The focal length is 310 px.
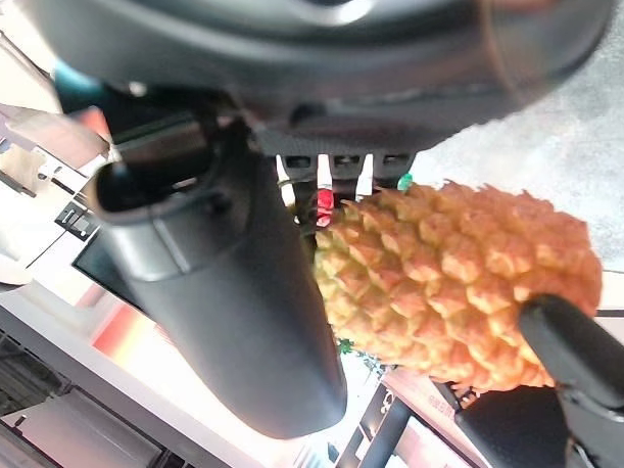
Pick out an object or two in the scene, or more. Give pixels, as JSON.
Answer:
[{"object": "bumpy skin", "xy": [454, 287]}]

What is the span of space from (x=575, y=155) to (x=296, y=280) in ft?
2.679

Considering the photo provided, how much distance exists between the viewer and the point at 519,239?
12.5cm

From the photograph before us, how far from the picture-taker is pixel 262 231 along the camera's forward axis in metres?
0.062

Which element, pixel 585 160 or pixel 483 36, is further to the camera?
pixel 585 160

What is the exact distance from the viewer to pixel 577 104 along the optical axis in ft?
1.873

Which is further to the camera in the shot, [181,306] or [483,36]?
[181,306]

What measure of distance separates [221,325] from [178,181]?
31 mm

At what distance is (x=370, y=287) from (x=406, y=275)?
1.8 cm

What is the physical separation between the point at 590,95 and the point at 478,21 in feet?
2.399

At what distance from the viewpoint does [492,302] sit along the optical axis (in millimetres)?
122

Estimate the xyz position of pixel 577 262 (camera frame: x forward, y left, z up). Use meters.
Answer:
(0.122, -0.107, -0.011)

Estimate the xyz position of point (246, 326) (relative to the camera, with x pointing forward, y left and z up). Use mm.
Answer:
(68, 15, -20)

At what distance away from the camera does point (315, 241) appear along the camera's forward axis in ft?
0.513

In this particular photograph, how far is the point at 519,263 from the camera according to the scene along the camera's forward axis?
0.398ft

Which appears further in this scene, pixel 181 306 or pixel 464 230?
pixel 464 230

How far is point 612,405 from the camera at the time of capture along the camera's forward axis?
0.096 m

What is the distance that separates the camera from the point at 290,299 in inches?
2.82
